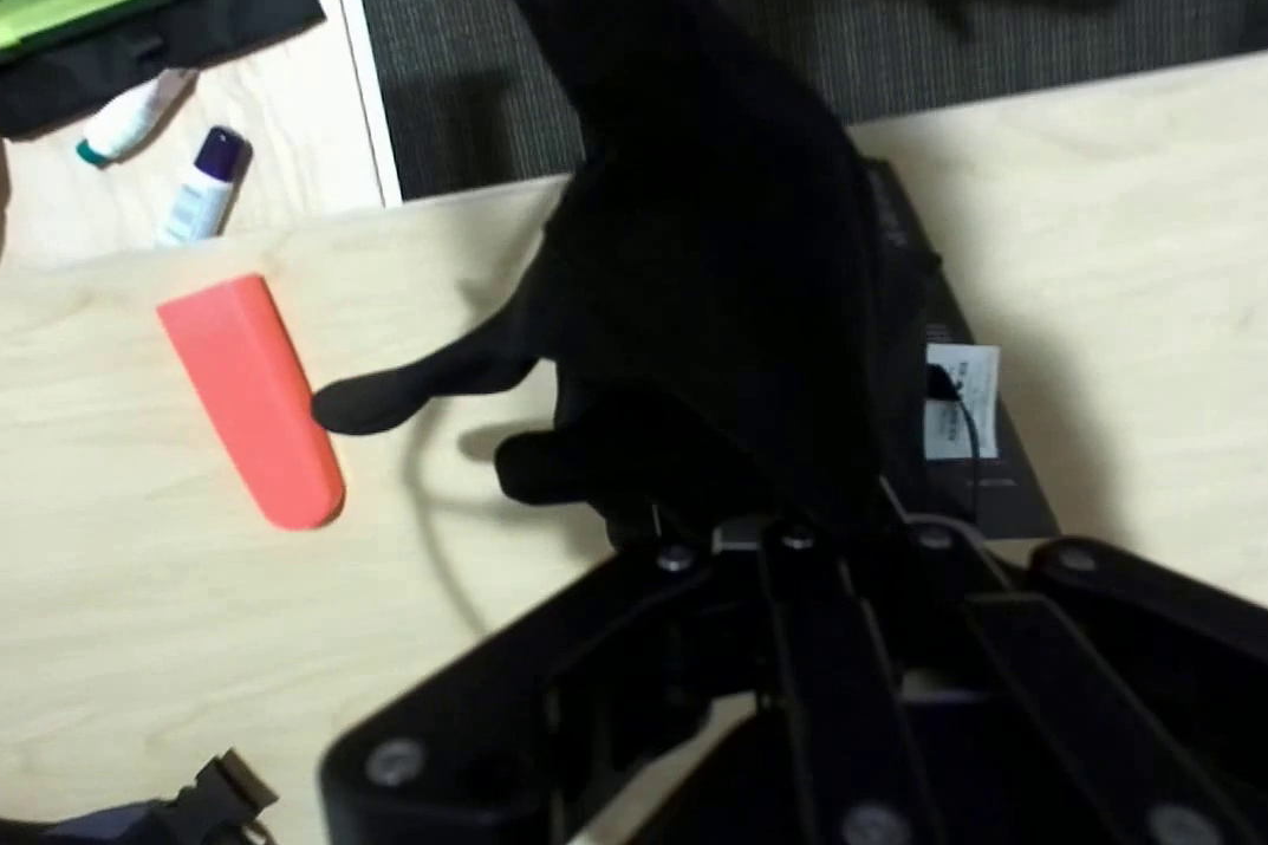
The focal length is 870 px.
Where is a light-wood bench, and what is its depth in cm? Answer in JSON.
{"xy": [59, 609], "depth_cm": 40.6}
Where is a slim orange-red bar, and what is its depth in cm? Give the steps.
Position in the image: (254, 402)
Edge pixels: (207, 288), (313, 528)
Size in pixels = √((313 − 207)² + (528 − 288)²) = 262 px
Actual size ≈ 10.7 cm
Distance from the camera = focal length × actual size ÷ size in pixels = 870 × 10.7 ÷ 262 = 35.5 cm
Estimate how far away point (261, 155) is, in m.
0.415
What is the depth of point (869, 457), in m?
0.134
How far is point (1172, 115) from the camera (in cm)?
32.5
